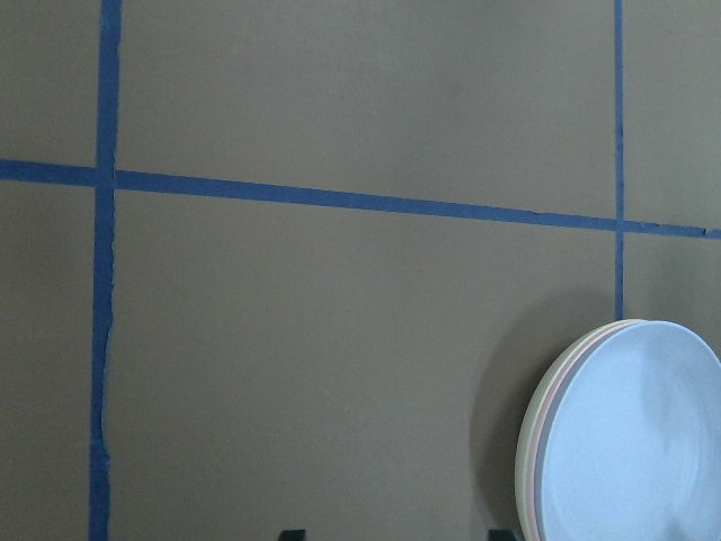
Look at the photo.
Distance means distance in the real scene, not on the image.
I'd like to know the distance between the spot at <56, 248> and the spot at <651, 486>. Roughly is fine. approx 45 cm
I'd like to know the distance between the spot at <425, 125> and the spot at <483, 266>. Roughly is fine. approx 11 cm
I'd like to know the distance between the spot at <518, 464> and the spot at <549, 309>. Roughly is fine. approx 12 cm
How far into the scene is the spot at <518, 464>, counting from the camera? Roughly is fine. It's 37 cm away.
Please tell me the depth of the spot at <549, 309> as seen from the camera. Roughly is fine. About 40 cm from the camera.
